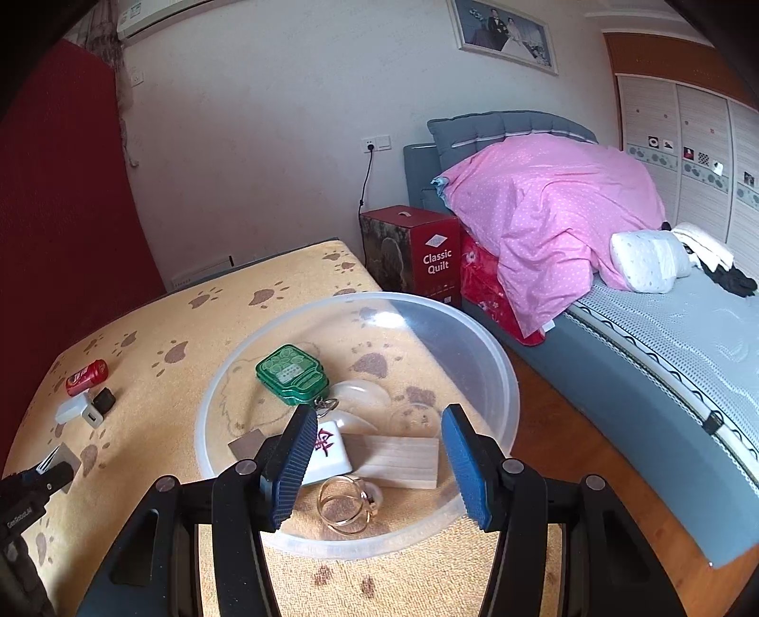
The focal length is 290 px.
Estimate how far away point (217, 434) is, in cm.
17.6
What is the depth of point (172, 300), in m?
0.44
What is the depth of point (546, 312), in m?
0.93
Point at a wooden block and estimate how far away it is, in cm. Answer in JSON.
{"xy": [388, 461], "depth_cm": 16.0}
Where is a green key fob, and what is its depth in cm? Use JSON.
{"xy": [291, 373], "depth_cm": 22.3}
